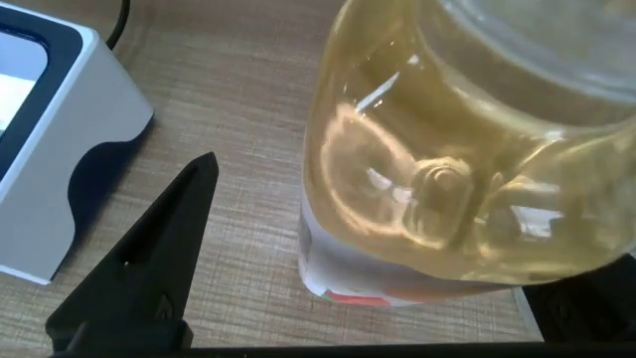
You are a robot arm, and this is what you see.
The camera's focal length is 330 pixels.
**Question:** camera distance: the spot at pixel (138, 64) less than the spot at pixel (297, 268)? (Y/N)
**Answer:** N.

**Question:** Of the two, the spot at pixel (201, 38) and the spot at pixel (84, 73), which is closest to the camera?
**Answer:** spot at pixel (84, 73)

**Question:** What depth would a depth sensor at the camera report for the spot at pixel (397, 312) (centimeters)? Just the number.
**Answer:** 17.4

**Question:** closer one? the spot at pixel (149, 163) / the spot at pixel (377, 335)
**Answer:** spot at pixel (377, 335)

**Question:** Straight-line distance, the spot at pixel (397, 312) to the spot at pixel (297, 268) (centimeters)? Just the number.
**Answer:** 5.9

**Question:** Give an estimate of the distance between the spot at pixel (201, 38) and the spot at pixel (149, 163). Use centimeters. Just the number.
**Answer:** 10.3

